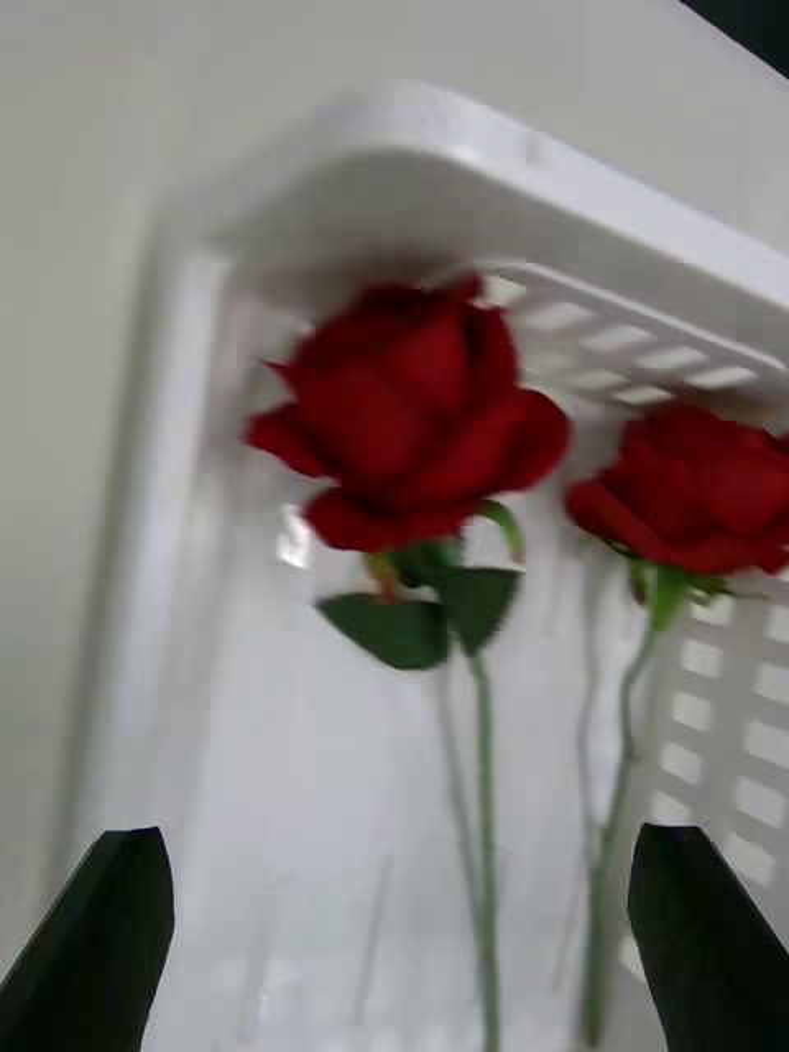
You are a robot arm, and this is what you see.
which one is more distant the green leaf at (403, 633) or the stem at (595, 944)
The stem, it's more distant.
What's the span of the green leaf at (403, 633) along its longest direction? Round it.
0.05m, roughly.
